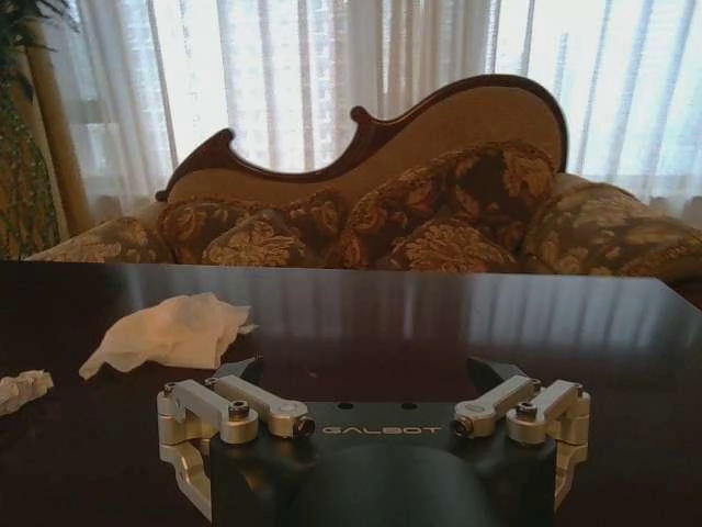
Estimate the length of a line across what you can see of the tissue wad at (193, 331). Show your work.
Real size ≈ 14.6 cm
Endpoints: (102, 339), (256, 327)
Size in the image = √((256 − 102)² + (339 − 327)²) = 154 px
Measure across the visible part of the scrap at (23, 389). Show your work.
Real size ≈ 2.4 cm
Endpoints: (20, 373), (27, 402)
Size in the image = √((27 − 20)² + (402 − 373)²) = 30 px
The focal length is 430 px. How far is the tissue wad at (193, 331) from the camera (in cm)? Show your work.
Depth = focal length × real size / size in the image = 430 × 14.6 / 154 = 40.8 cm
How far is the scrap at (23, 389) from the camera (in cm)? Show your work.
Depth = focal length × real size / size in the image = 430 × 2.4 / 30 = 34.4 cm
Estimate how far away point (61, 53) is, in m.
2.295
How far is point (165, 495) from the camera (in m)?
0.271
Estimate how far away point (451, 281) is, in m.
0.563
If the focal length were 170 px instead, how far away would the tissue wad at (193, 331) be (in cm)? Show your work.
Depth = focal length × real size / size in the image = 170 × 14.6 / 154 = 16.1 cm
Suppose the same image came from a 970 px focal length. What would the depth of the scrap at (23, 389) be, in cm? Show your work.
Depth = focal length × real size / size in the image = 970 × 2.4 / 30 = 77.6 cm
